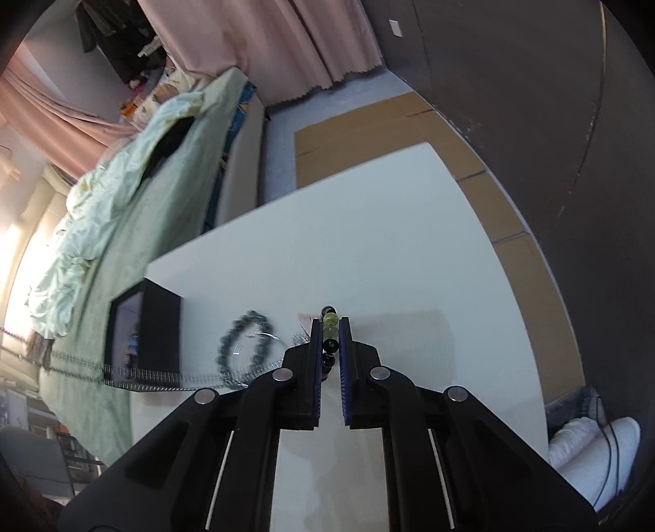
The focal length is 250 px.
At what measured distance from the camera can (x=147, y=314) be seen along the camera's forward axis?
210mm

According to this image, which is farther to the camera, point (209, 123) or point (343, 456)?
point (209, 123)

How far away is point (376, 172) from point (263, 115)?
4.449ft

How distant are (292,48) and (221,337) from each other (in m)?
1.517

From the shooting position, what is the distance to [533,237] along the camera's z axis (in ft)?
1.740

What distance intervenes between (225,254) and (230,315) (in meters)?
0.078

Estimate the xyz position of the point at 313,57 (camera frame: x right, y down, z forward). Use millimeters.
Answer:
(-80, -1161, 1068)

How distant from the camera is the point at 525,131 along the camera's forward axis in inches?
15.69

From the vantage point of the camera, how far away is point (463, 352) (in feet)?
0.457

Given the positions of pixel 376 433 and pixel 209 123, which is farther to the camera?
pixel 209 123

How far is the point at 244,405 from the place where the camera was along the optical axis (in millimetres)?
61

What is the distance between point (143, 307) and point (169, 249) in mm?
252

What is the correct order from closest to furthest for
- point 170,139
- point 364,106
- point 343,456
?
point 343,456 < point 170,139 < point 364,106

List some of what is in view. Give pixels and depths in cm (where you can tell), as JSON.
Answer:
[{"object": "silver chain", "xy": [123, 379]}, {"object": "dark bead bracelet", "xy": [242, 344]}, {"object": "black jewelry box", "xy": [160, 327], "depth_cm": 22.0}, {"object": "table", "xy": [389, 246], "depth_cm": 19.7}]

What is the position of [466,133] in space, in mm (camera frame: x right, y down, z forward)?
(505, -474, 731)

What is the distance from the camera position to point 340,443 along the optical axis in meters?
0.142

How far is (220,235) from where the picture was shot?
11.49 inches

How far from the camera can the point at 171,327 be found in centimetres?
23.7
